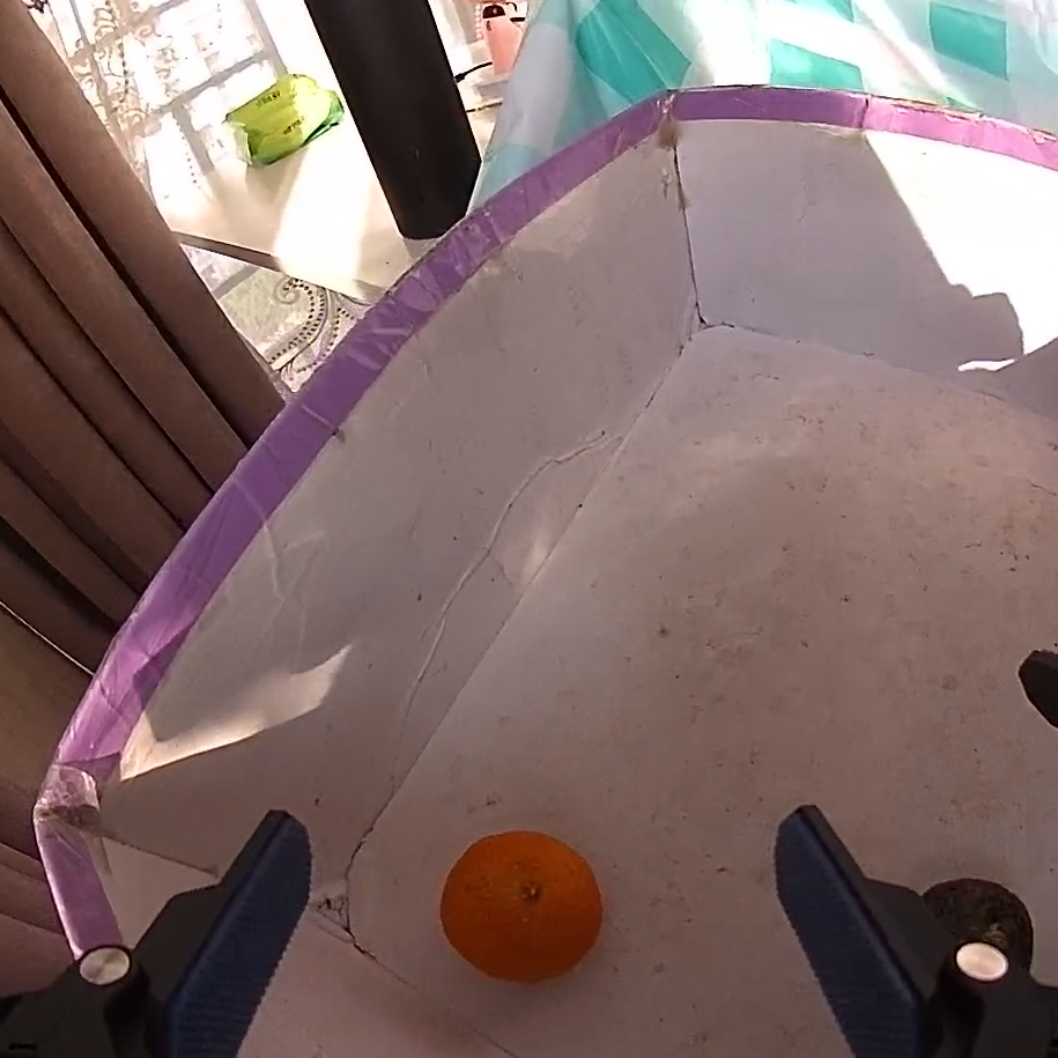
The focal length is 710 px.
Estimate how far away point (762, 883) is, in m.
0.184
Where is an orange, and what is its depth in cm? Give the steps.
Position in the image: (520, 905)
Endpoints: (439, 907), (603, 907)
Apparent size = 603 - 439 = 164 px
Actual size ≈ 4.2 cm
Distance from the camera = focal length * actual size / apparent size = 710 * 4.2 / 164 = 18.2 cm
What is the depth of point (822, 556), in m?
0.229
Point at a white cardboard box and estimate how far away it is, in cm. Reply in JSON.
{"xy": [376, 339], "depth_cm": 16.8}
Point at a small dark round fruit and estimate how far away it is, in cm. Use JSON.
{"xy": [977, 911], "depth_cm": 13.5}
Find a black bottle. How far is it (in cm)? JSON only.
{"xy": [387, 73], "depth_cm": 29.7}
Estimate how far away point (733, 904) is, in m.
0.184
